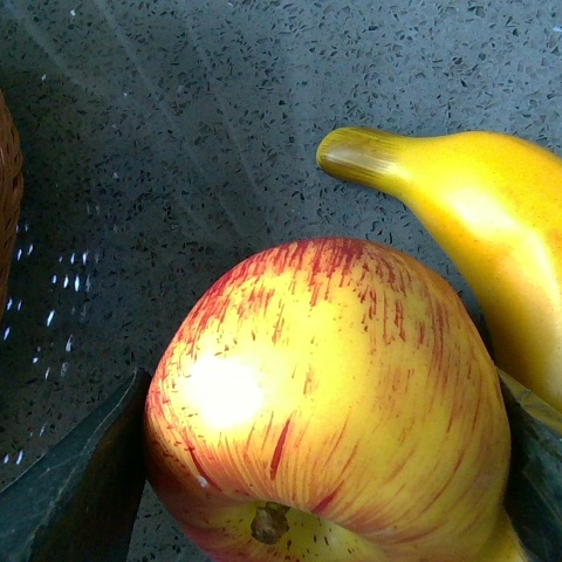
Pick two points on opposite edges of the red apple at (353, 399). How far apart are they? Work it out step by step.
True size ≈ 5.8 cm
Edge pixels: (148, 399), (501, 399)
Size in the image = 501 - 148 = 353 px
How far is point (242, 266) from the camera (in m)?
0.09
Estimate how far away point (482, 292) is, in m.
0.12
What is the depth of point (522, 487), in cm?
7.7
